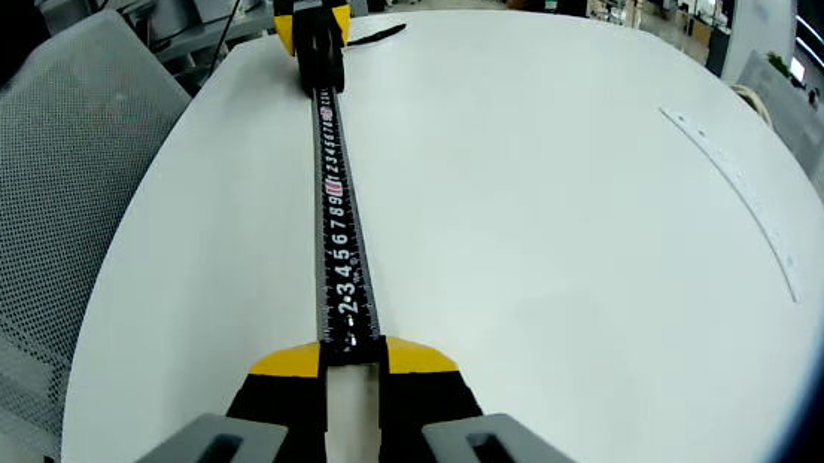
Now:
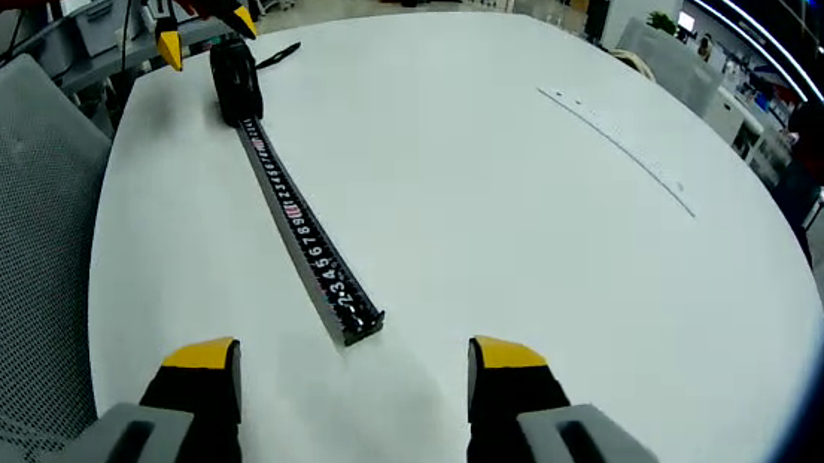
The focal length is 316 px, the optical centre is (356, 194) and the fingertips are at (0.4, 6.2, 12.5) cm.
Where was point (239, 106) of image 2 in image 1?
[315, 74]
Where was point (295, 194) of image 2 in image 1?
[345, 171]
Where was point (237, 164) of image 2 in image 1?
[302, 135]
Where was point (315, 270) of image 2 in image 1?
[328, 259]
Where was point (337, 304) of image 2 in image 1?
[335, 309]
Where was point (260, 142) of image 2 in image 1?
[329, 112]
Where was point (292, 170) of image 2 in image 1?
[358, 149]
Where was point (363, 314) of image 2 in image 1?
[361, 332]
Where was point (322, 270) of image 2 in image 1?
[337, 262]
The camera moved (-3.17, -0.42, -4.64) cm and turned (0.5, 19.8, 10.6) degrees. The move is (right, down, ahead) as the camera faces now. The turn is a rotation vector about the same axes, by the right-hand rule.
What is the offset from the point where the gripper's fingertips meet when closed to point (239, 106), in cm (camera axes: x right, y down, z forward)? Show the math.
Match in image 1: (315, 74)
Lens distortion: too large to triangulate
Depth ≈ 30.3 cm
Right of the camera ≈ -12.2 cm
Down from the camera ≈ -9.2 cm
From the fingertips = (right, down, depth) − fingertips = (-12.2, -9.2, 30.3) − (0.4, 6.2, 12.5) = (-12.6, -15.4, 17.8) cm
Would the fingertips close on that exact spot? no
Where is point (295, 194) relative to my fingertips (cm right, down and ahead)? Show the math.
Match in image 1: (345, 171)
Lens distortion: small
Corrected for the turn = (345, 171) rotated by (-0.5, -19.8, -10.6) degrees = (226, 185)
Disparity in x = 226 − 295 = -69 px
Pixels from centre = 226 − 356 = -130 px
Depth = (focal length × move right − pixels from centre × move ahead) ÷ disparity = (316 × (-3.17) − (-130) × (-4.64)) ÷ (-69) = (-1001.72 − 603.2) ÷ (-69) = -1604.92 ÷ (-69) = 23.3 cm
Right of the camera = (x − centre x) × depth ÷ focal length = (295 − 356) × 23.3 ÷ 316 = -4.5 cm
Down from the camera = (y − centre y) × depth ÷ focal length = (194 − 194) × 23.3 ÷ 316 = 0.0 cm
From the fingertips = (right, down, depth) − fingertips = (-4.5, 0.0, 23.3) − (0.4, 6.2, 12.5) = (-4.9, -6.2, 10.8) cm
Would the fingertips close on that exact spot? no
